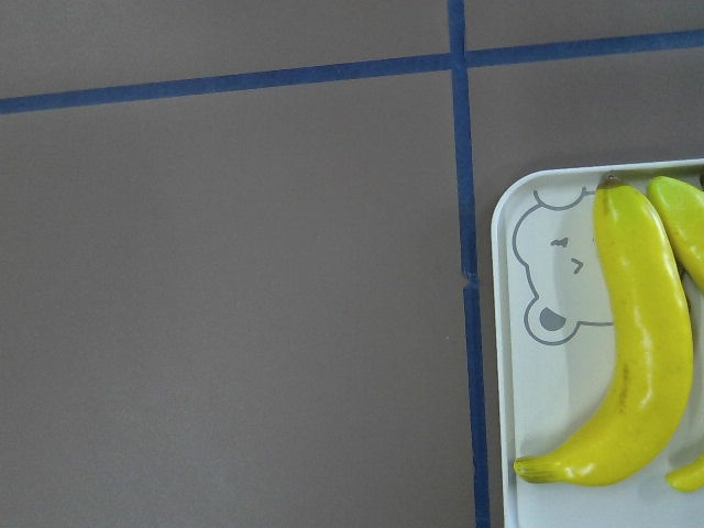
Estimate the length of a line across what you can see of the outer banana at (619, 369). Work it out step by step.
Actual size ≈ 16.0 cm
Edge pixels: (585, 484), (663, 227)
Size in the image = √((663 - 585)² + (484 - 227)²) = 269 px
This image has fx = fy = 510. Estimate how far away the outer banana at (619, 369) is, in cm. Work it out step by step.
Distance from the camera = focal length · actual size / size in the image = 510 · 16.0 / 269 = 30.3 cm
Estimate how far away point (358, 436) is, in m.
0.347
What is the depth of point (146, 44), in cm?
32.4
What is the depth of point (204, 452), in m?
0.355
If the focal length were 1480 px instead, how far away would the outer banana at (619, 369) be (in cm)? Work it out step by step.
Distance from the camera = focal length · actual size / size in the image = 1480 · 16.0 / 269 = 88.0 cm
